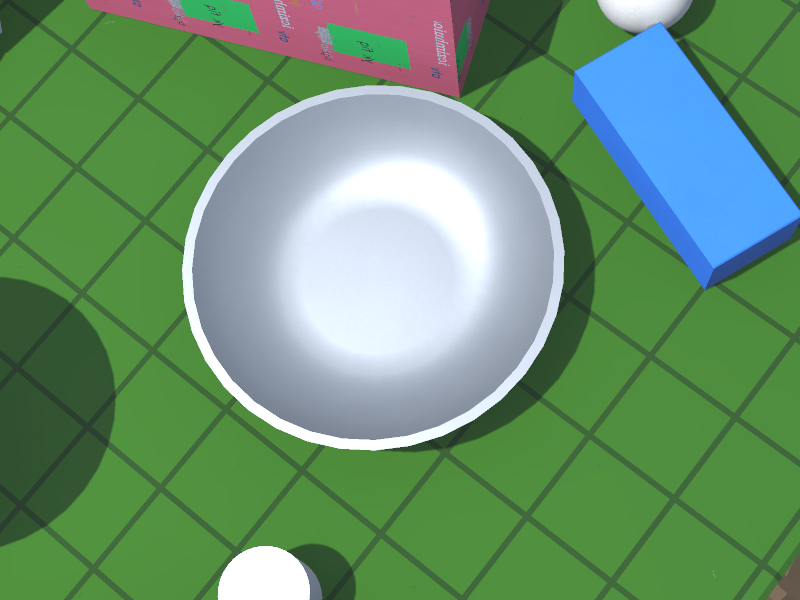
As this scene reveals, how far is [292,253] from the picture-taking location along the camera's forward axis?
427 mm

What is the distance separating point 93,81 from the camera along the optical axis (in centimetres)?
45.5

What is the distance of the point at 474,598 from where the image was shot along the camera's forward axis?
1.301 feet

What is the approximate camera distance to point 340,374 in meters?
0.414

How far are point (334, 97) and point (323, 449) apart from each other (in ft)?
0.352

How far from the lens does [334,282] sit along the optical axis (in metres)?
0.424

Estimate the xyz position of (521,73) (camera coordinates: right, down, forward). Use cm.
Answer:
(3.9, -7.3, 44.3)

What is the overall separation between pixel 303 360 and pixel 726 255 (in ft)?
0.424

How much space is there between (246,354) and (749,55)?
18.6 cm

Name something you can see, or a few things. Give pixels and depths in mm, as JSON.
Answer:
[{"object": "block", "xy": [684, 155], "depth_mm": 407}]

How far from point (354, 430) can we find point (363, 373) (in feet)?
0.081

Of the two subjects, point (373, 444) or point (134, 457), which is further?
point (134, 457)

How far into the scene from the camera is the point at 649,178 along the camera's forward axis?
1.335 feet

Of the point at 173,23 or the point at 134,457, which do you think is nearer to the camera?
the point at 134,457

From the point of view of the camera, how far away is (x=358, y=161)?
0.430 meters

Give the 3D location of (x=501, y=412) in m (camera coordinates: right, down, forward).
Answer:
(0.030, 0.034, 0.412)

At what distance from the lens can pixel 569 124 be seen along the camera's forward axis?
0.436 meters
